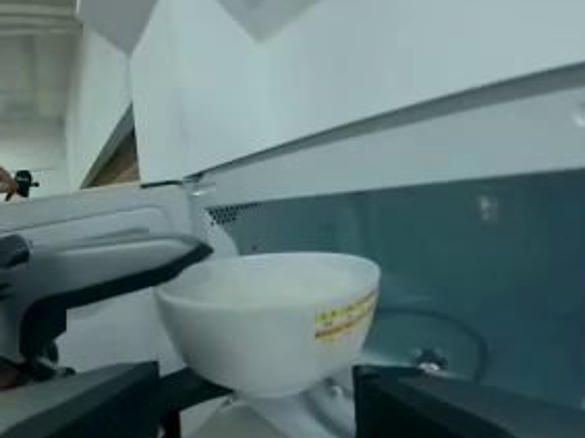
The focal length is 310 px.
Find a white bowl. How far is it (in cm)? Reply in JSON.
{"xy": [270, 324], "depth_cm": 9.4}
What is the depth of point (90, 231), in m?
0.237
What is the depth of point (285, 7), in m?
0.538
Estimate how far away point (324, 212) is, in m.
0.391
